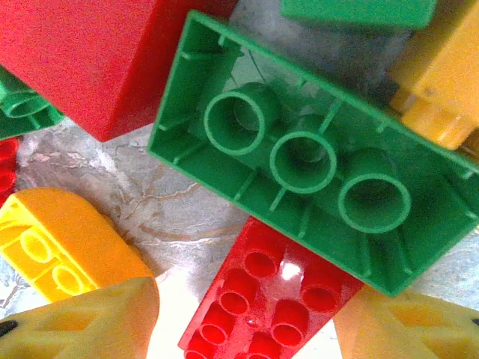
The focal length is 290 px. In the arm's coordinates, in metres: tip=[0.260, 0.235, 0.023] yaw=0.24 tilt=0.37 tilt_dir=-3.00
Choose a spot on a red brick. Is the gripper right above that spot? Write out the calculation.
Red brick: pixel (262, 307)
Spot straight below the gripper: (243, 290)
Error right in the picture: about 0.009 m
Error up in the picture: about 0.006 m, after correcting for the viewing angle (in raw pixels, the point is below the landing spot)
Picture right, in the arm's axes = (cos(yaw), sin(yaw)) = (cos(0.24), sin(0.24)) = (0.971, 0.238)
Picture up, in the arm's axes = (-sin(yaw), cos(yaw)) = (-0.238, 0.971)
Move = error right * picture right + error up * picture up = 0.009 * (0.971, 0.238) + 0.006 * (-0.238, 0.971) = (0.007, 0.008) m
Target = tip + move = (0.260, 0.235) + (0.007, 0.008) = (0.267, 0.243) m
Length of the move = sqrt(0.007^2 + 0.008^2) = 0.011 m
Lined up (within 0.02 m)? 0.011 < 0.02, so yes
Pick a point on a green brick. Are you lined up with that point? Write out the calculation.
Green brick: pixel (314, 172)
Spot straight below the gripper: (243, 290)
Error right in the picture: about 0.019 m
Error up in the picture: about 0.045 m
Picture right, in the arm's axes = (cos(yaw), sin(yaw)) = (cos(0.24), sin(0.24)) = (0.971, 0.238)
Picture up, in the arm's axes = (-sin(yaw), cos(yaw)) = (-0.238, 0.971)
Move = error right * picture right + error up * picture up = 0.019 * (0.971, 0.238) + 0.045 * (-0.238, 0.971) = (0.008, 0.048) m
Target = tip + move = (0.260, 0.235) + (0.008, 0.048) = (0.268, 0.283) m
Length of the move = sqrt(0.008^2 + 0.048^2) = 0.049 m
Lined up (within 0.02 m)? 0.049 >= 0.02, so no
